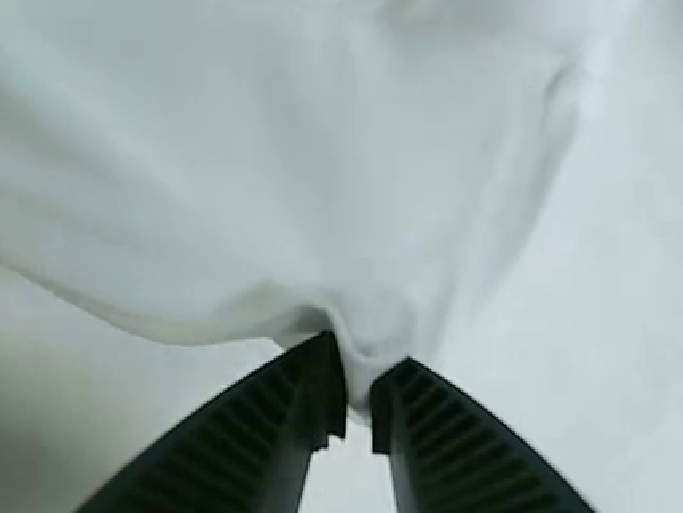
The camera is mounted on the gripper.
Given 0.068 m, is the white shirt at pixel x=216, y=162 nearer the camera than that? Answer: nope
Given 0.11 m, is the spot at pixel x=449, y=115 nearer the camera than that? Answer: nope
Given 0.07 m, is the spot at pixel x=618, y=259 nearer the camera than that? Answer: nope
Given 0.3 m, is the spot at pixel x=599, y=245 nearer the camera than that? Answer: yep
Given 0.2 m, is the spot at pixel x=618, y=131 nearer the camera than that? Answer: yep
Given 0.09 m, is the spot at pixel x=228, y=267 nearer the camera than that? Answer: nope
